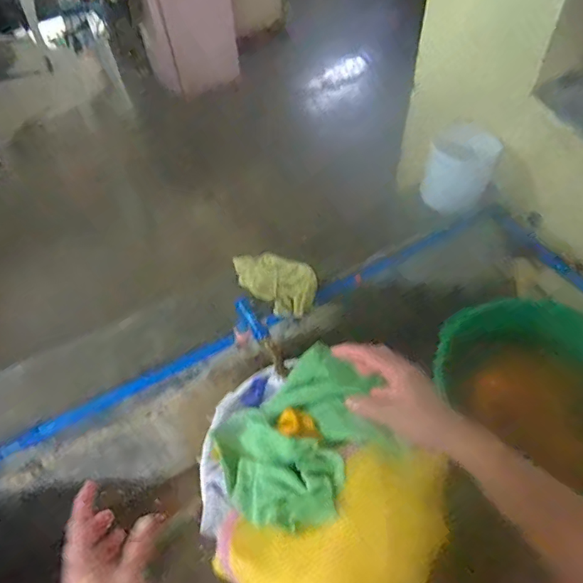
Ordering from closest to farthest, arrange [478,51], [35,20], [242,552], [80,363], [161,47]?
1. [242,552]
2. [80,363]
3. [478,51]
4. [35,20]
5. [161,47]

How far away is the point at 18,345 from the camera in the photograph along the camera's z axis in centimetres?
245.5

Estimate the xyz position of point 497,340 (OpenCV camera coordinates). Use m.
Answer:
(0.508, 0.120, 1.206)

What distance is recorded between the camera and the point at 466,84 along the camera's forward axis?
3.887 ft

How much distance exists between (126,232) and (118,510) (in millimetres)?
1807

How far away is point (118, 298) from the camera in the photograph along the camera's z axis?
8.911ft

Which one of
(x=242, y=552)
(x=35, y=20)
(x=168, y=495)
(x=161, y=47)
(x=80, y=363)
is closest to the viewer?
(x=242, y=552)

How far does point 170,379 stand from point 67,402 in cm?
21.6

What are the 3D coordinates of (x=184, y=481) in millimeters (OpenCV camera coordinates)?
(-294, 521, 1315)

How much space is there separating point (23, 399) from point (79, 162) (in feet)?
6.223

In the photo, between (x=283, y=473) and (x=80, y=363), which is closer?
(x=283, y=473)

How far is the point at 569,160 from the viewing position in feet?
3.421

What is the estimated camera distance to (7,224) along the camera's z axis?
242.3 centimetres

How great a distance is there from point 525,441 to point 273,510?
0.706 m

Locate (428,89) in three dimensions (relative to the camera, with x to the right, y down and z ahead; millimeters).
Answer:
(366, -541, 1287)

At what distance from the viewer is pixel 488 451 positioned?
0.467 metres

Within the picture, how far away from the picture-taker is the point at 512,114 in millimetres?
1110

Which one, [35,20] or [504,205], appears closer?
[504,205]

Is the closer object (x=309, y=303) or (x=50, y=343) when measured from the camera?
(x=309, y=303)

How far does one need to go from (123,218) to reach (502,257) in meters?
2.115

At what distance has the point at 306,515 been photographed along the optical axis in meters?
0.845

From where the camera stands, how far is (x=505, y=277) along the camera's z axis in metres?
1.219

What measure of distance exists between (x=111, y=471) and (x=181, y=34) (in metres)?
2.307
